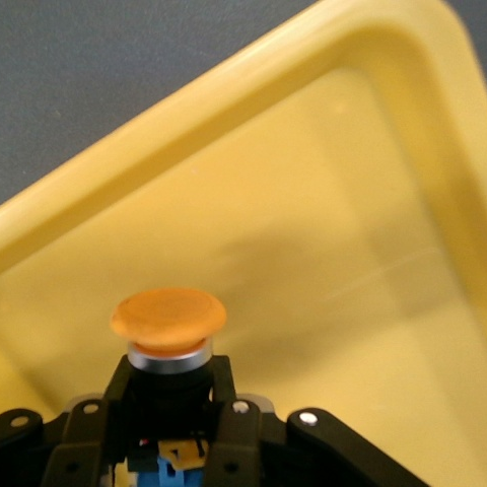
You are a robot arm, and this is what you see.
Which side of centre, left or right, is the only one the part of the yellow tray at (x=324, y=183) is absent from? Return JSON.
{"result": "left"}
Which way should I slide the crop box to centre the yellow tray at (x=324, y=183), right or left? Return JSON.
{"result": "right"}
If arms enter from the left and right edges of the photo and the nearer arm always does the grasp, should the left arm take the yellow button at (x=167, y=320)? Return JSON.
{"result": "yes"}
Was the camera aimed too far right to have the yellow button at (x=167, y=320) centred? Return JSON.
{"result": "yes"}
